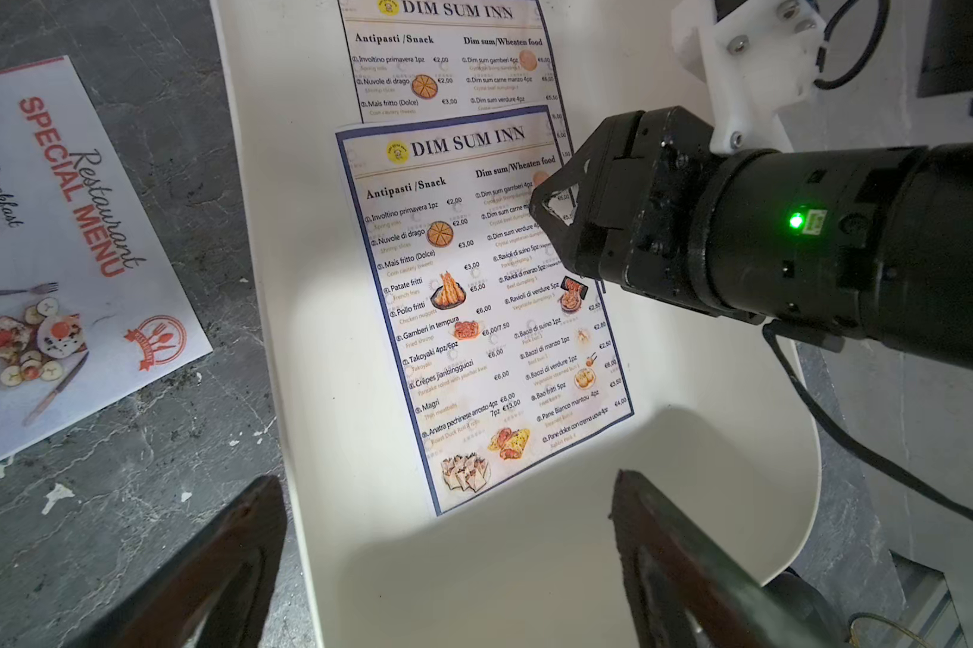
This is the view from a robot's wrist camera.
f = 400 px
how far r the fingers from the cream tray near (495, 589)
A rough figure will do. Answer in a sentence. The gap between the jaw tips and the cream tray near (495, 589) is about 13 centimetres.
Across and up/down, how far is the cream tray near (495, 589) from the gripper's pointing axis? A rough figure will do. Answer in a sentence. To center the cream tray near (495, 589) on the tool axis, the gripper moves 2 centimetres right and 12 centimetres down.
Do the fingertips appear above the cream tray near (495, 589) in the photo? Yes.
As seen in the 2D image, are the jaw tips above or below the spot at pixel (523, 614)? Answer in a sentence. In the 2D image, the jaw tips are above the spot at pixel (523, 614).
